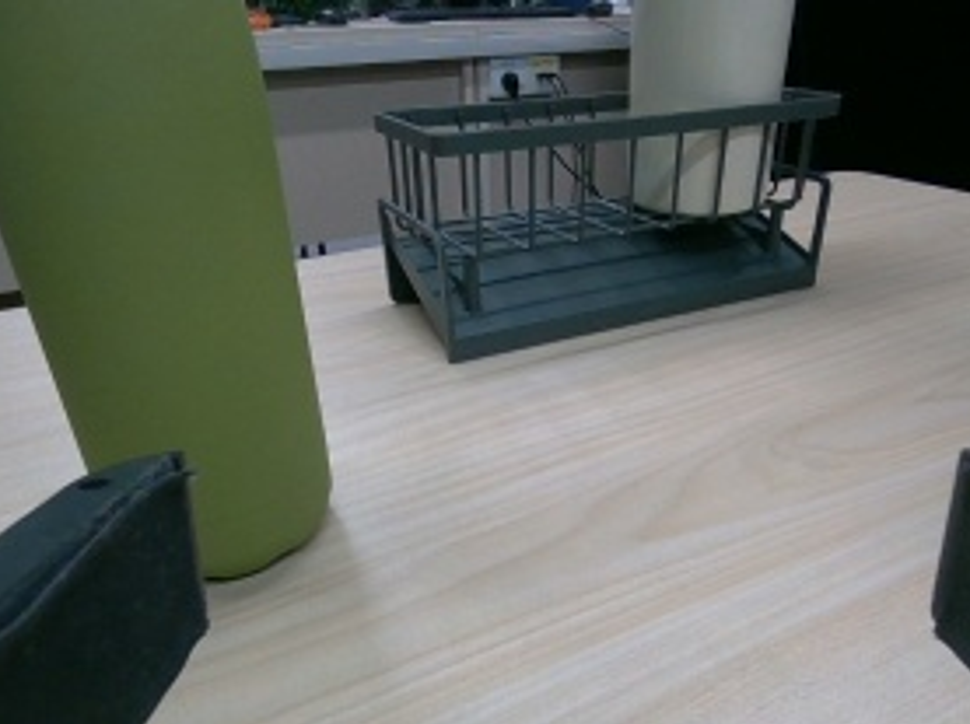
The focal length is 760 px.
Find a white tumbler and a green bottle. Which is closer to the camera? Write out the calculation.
White tumbler: pixel (712, 43), depth ≈ 36.1 cm
Green bottle: pixel (106, 89), depth ≈ 16.2 cm
Compare the depths: 16.2 < 36.1
Answer: green bottle
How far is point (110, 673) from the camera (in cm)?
7.3
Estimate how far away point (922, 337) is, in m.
0.378
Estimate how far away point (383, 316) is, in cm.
42.2
